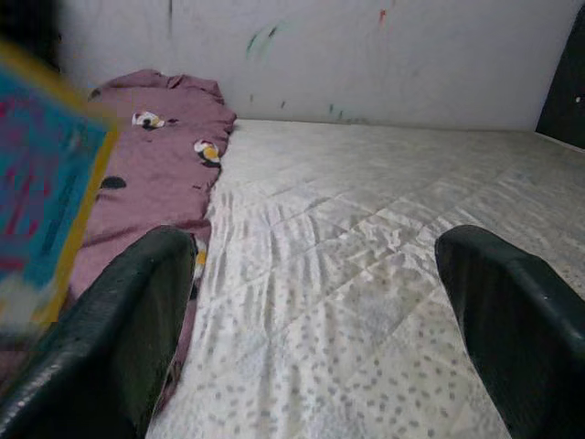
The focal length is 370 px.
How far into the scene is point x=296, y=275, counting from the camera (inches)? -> approximately 20.6in
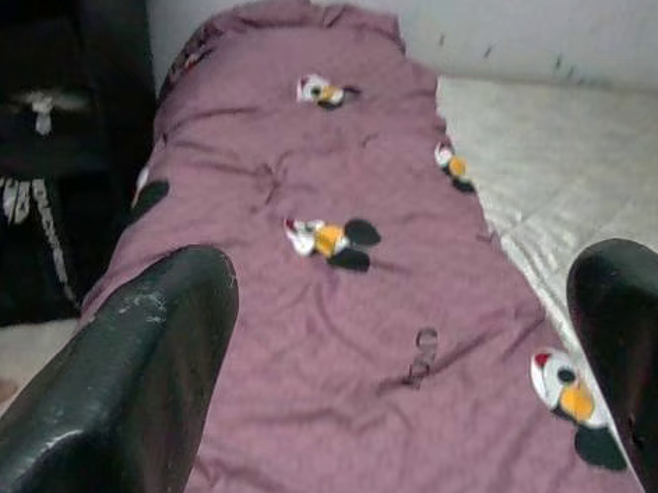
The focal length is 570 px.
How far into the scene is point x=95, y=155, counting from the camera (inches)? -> approximately 40.6in
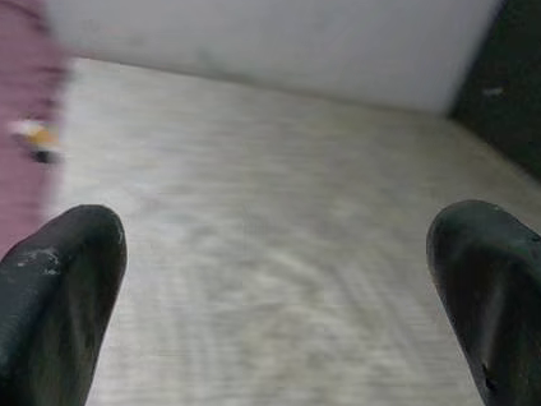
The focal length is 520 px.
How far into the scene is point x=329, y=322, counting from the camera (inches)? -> approximately 27.8in
